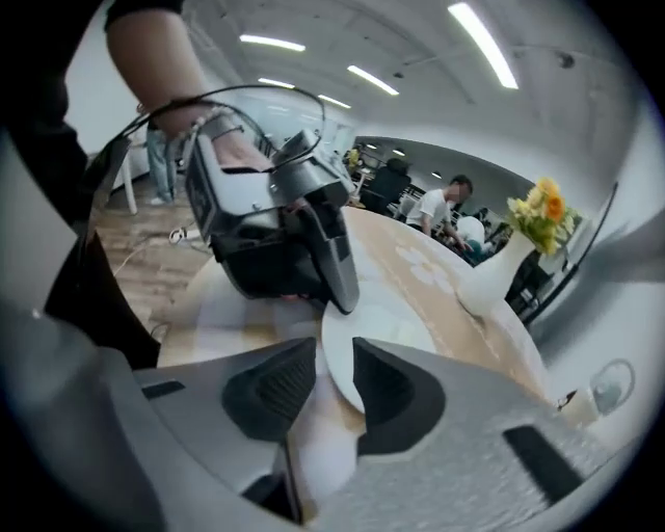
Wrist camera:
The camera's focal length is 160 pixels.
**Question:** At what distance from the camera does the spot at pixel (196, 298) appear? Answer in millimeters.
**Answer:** About 119mm.

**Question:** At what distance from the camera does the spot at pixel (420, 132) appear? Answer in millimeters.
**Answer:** About 2450mm.

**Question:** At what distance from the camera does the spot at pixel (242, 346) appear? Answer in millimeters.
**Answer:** About 106mm.

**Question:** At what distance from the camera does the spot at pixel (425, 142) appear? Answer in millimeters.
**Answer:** About 2419mm.

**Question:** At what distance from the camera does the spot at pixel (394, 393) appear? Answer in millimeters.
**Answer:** About 61mm.

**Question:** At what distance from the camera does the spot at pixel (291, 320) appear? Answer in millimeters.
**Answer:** About 144mm.

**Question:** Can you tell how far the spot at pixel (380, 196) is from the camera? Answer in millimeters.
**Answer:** It's 1277mm away.

